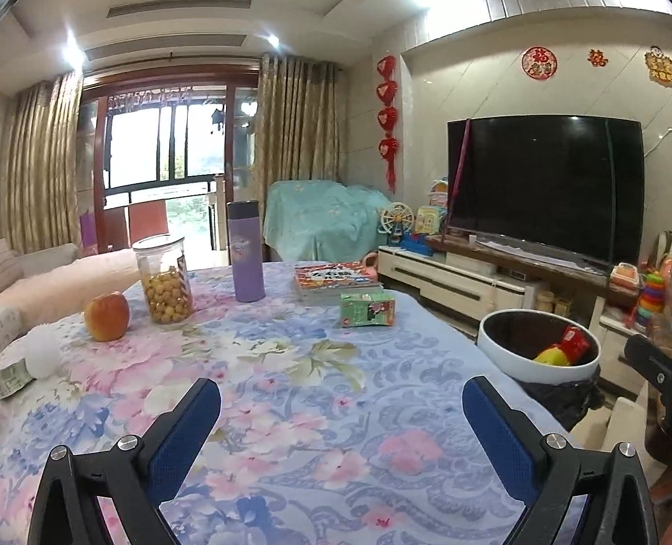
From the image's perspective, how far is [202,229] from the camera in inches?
134.08

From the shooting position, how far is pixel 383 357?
331 millimetres

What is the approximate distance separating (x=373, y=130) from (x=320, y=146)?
538 millimetres

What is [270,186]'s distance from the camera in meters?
2.44

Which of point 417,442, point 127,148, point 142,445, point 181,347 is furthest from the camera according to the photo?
point 127,148

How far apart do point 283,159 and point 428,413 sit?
258.5 cm

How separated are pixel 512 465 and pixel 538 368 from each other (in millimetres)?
252

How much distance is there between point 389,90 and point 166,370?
232.1cm

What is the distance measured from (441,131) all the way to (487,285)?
3.757ft

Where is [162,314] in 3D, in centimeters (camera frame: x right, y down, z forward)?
(-28.9, 6.5, 43.0)

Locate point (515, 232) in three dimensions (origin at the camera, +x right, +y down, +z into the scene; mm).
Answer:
(939, -228, 1345)

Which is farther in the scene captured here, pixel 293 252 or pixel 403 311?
pixel 293 252

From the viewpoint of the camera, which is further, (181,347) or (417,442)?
(181,347)

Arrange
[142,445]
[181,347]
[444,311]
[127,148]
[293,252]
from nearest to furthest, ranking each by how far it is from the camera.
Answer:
[142,445] < [181,347] < [444,311] < [293,252] < [127,148]

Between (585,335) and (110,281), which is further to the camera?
(110,281)

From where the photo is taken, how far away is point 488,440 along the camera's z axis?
0.08 metres

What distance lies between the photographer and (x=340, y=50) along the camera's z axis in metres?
2.17

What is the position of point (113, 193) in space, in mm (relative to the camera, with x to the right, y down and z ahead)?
(-2664, -1006, 2725)

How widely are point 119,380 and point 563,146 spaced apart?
1.69 metres

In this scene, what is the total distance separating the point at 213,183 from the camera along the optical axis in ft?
11.13

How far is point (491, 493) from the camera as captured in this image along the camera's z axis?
143 mm

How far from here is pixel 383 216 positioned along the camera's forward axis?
201.6cm

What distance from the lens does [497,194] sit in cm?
140.2
